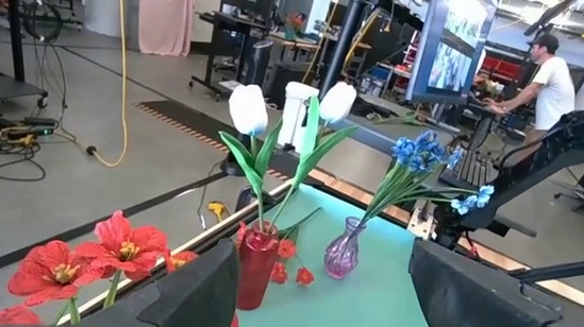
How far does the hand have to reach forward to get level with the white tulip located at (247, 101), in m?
0.217 m
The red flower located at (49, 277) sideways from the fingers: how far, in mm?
Left by 107 mm
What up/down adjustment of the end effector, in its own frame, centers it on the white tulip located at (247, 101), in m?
Up by 0.029 m
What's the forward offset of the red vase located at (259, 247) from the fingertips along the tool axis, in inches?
12.1 in
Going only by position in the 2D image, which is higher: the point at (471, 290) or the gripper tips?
The gripper tips
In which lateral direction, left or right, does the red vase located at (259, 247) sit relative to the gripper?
Left
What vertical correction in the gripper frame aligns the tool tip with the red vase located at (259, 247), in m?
Down by 0.166 m
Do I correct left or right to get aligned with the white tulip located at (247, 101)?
Left
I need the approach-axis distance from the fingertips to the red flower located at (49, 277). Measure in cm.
1.8 cm
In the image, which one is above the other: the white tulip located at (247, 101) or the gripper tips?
The white tulip located at (247, 101)
